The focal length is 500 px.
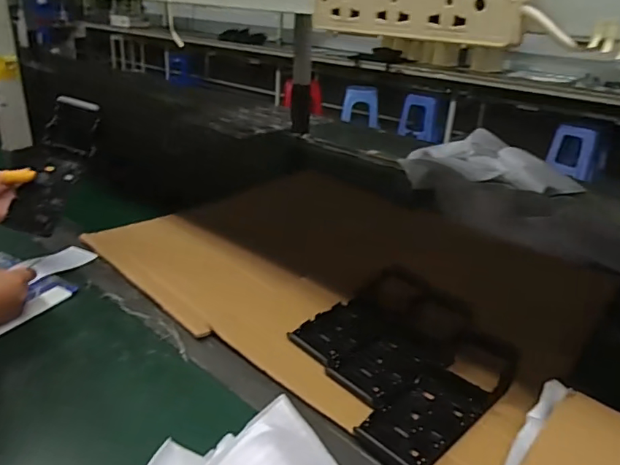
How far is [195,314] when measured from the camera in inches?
26.76

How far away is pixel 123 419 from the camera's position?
0.542 metres

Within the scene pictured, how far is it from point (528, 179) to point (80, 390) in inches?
41.77

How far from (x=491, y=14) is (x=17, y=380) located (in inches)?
23.66

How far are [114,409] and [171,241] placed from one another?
347 mm

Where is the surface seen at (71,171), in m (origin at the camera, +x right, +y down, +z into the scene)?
(-0.373, -0.096, 0.778)

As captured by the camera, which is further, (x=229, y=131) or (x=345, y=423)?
(x=229, y=131)

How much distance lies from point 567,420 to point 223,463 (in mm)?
326

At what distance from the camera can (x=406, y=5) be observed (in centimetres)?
35.9

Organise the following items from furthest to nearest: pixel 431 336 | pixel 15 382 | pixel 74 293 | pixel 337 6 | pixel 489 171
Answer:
1. pixel 489 171
2. pixel 74 293
3. pixel 431 336
4. pixel 15 382
5. pixel 337 6

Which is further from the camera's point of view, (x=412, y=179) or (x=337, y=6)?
(x=412, y=179)

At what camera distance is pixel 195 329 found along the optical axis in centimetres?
65.4

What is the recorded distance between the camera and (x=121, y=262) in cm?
80.8

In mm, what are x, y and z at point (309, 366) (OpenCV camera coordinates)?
(-1, 159, 599)

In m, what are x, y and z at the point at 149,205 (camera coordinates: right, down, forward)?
(-0.398, -0.068, 1.234)

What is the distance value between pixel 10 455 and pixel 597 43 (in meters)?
0.611

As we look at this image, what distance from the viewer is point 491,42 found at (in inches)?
12.88

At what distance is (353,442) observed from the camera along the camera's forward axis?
1.660 feet

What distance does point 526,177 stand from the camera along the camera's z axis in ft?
3.966

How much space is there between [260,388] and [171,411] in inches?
3.87

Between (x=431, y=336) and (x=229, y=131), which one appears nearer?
(x=431, y=336)

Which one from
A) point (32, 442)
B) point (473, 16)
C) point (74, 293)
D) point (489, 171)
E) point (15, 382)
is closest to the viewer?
point (473, 16)

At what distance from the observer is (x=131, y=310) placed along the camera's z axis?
707mm
